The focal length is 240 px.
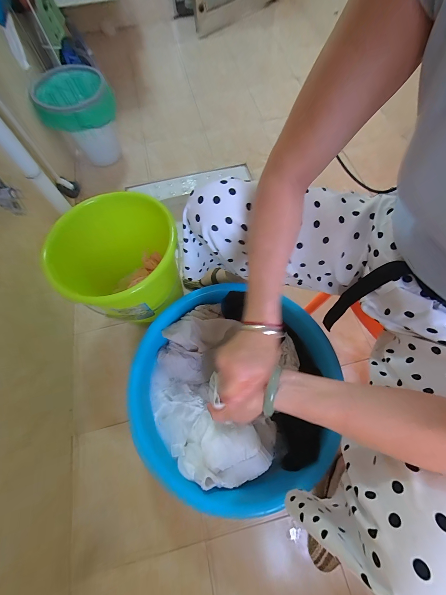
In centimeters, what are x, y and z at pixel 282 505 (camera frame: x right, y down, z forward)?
(11.6, 40.2, 46.0)

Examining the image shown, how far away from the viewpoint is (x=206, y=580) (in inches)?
21.91

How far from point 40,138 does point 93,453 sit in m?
1.131

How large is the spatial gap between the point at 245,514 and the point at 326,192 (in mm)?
615

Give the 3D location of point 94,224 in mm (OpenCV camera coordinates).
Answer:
(-357, -202, 660)

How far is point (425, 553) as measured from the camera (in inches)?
8.16

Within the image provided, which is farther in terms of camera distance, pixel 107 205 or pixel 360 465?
pixel 107 205

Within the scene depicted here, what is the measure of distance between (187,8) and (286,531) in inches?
116.06

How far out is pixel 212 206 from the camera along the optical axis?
0.370m

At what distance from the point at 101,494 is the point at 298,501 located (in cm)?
51.9

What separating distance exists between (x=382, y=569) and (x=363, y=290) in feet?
1.125

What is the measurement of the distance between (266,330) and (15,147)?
0.804 m

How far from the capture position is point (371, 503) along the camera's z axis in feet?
0.848

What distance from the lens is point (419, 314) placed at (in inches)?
13.28

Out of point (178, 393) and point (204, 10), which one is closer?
point (178, 393)

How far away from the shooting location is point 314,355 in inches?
23.24

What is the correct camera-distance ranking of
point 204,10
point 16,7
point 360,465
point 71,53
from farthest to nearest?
1. point 204,10
2. point 71,53
3. point 16,7
4. point 360,465

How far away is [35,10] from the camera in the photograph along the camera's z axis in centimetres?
86.3

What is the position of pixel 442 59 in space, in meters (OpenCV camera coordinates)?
(0.160, -0.173, 0.174)

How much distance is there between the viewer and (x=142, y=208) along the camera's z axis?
0.684 meters

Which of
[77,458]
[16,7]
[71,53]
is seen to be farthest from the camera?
[71,53]

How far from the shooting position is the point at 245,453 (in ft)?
1.726

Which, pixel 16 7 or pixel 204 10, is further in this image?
pixel 204 10
